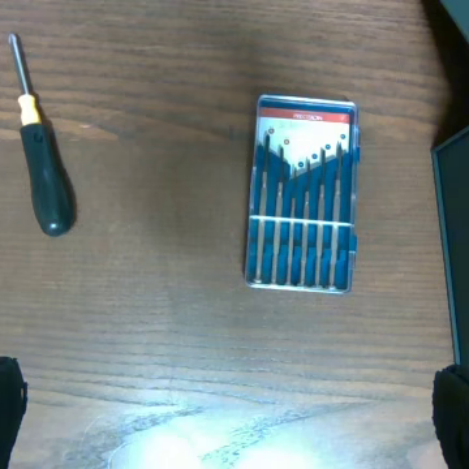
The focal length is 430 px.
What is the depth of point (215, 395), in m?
0.279
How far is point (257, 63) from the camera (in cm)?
30.8
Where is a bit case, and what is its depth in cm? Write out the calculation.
Pixel: (305, 151)
Edges: (299, 289), (309, 99)
Apparent size = √((309 − 299)² + (289 − 99)²) = 190 px
True size ≈ 13.4 cm
Depth = focal length × true size / apparent size = 430 × 13.4 / 190 = 30.3 cm
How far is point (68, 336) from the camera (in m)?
0.280
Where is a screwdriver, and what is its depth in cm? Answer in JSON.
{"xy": [48, 176], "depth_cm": 27.5}
